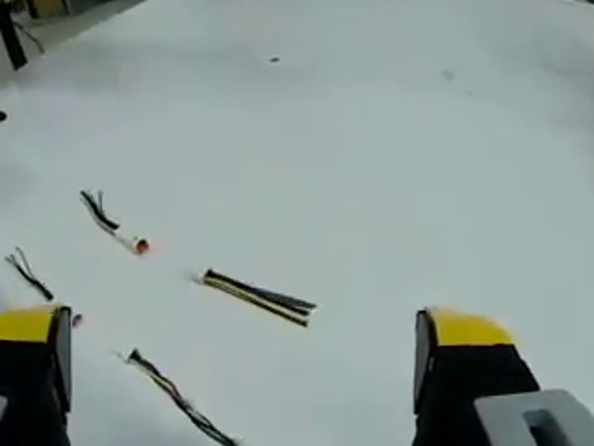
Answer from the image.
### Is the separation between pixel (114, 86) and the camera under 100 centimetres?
Yes.

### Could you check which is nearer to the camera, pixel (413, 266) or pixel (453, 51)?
Pixel (413, 266).

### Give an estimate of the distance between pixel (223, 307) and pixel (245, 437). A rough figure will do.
Approx. 8 centimetres.

